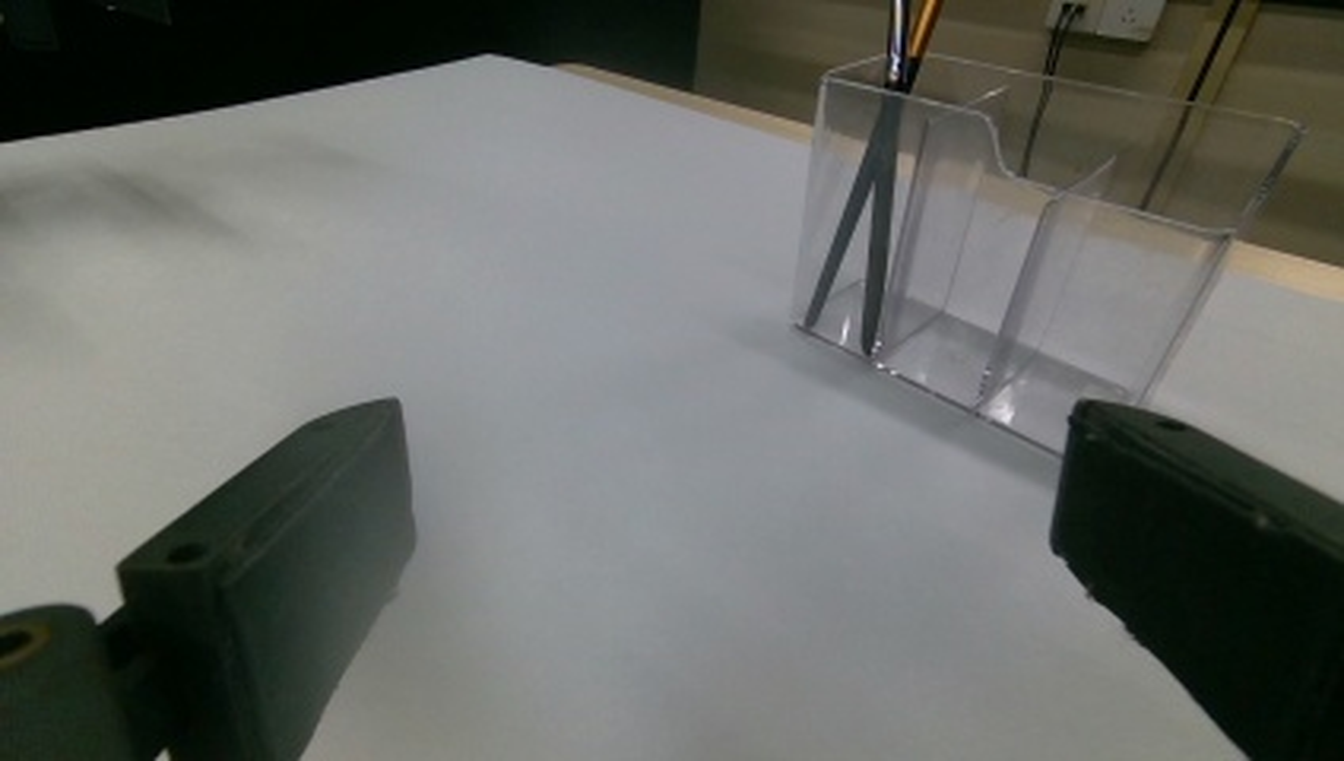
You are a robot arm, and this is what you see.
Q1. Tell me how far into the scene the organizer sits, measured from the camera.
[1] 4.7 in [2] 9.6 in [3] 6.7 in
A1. 2

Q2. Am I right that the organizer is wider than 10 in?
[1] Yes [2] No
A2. 2

